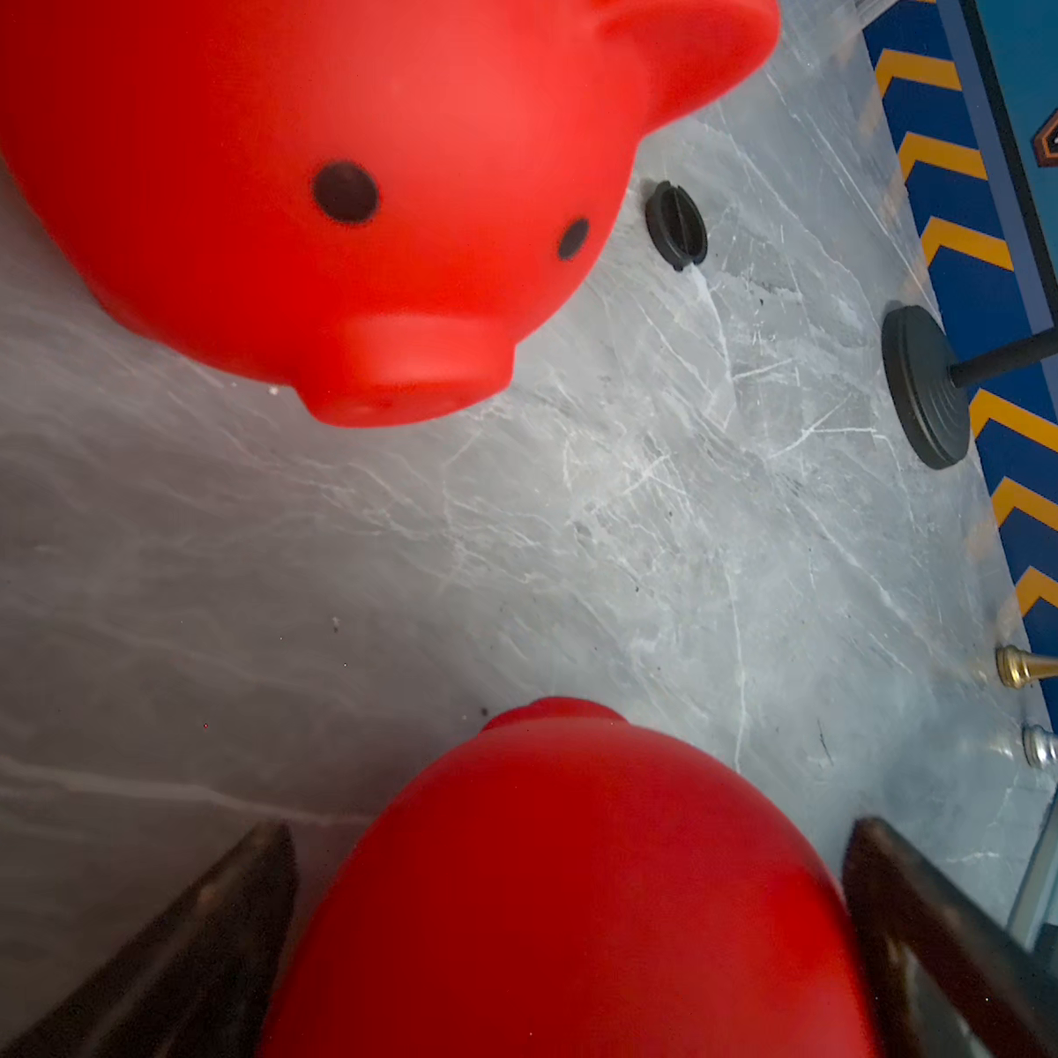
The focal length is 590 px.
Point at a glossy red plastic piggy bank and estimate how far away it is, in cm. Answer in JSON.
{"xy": [582, 897], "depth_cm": 7.4}
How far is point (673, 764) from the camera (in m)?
0.09
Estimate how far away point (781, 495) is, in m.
0.27
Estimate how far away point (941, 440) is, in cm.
40.1
